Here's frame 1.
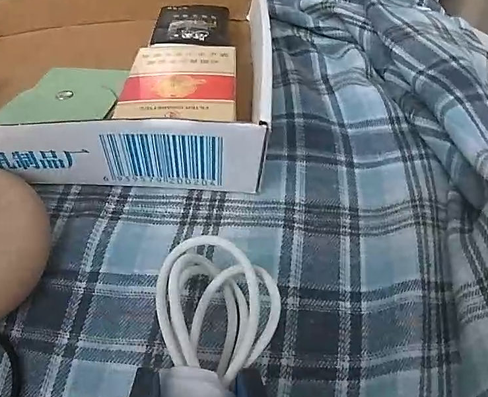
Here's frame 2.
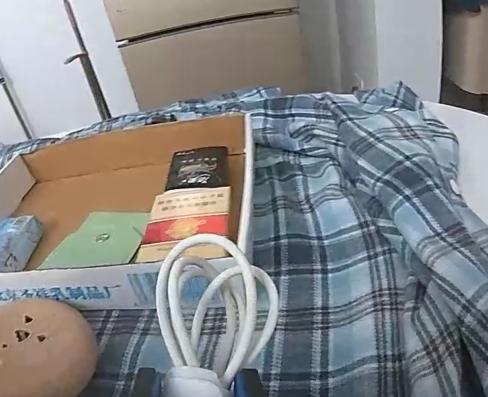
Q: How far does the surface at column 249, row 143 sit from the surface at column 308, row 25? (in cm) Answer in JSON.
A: {"result_cm": 148.9}
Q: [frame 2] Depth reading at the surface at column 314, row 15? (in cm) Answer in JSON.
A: {"result_cm": 156.7}
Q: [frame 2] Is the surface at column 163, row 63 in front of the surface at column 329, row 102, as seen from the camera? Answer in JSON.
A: {"result": false}
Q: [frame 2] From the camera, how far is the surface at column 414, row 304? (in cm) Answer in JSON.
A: {"result_cm": 20.3}
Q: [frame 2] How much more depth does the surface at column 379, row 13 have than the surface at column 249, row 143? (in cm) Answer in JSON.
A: {"result_cm": 83.7}
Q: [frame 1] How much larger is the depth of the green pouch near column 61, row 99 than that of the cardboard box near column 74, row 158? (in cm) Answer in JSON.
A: {"result_cm": 5.1}
